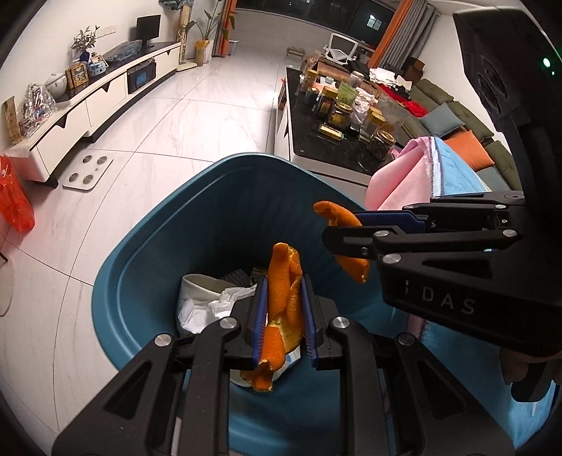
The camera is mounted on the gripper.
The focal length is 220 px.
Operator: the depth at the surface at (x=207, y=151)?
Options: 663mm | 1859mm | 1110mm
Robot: 1110mm
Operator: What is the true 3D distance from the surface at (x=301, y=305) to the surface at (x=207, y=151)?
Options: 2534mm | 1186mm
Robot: 1186mm
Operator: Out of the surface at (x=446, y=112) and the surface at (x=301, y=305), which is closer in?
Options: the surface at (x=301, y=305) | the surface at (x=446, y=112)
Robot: the surface at (x=301, y=305)
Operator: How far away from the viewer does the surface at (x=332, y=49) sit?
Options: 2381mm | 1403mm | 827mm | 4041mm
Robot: 2381mm
